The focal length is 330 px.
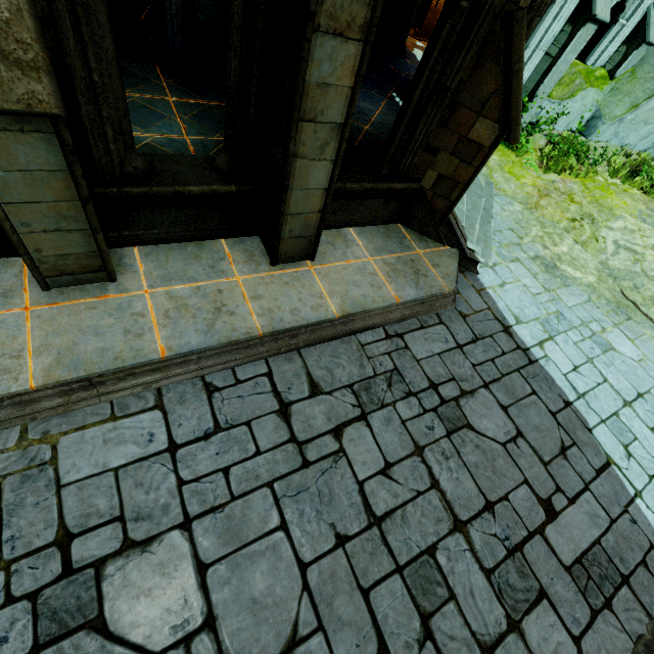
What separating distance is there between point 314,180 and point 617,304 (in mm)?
7882

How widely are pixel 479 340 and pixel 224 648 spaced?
5079 millimetres

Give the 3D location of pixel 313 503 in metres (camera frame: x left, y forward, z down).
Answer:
(0.15, 3.45, 1.86)

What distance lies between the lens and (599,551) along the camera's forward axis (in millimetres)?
4066

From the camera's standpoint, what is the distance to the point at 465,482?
4.07 m

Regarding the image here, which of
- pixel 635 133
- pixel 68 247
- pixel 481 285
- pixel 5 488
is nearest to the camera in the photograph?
pixel 5 488

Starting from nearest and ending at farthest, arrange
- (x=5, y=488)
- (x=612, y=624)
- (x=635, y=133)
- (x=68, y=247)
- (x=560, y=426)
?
(x=5, y=488)
(x=68, y=247)
(x=612, y=624)
(x=560, y=426)
(x=635, y=133)

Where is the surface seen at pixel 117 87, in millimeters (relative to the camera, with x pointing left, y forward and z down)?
(1980, 3084, -2260)

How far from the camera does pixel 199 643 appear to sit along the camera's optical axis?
2.65 m

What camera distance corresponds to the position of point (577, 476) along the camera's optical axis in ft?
15.1

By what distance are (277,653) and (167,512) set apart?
1.51m

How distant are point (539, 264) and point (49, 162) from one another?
28.4 ft

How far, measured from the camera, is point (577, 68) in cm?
1055

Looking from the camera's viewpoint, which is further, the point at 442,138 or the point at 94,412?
the point at 442,138

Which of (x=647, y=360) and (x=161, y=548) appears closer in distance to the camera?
(x=161, y=548)

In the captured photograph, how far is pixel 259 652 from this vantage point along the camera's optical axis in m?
2.71

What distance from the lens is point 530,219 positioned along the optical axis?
8758 millimetres

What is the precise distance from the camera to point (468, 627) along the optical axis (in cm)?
323

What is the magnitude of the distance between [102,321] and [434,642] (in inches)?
183

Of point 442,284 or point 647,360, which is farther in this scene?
point 647,360

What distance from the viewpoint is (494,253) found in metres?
7.24

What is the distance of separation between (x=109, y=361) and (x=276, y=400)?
1812 millimetres

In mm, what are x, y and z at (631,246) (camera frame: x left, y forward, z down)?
(-8091, 8703, -2135)
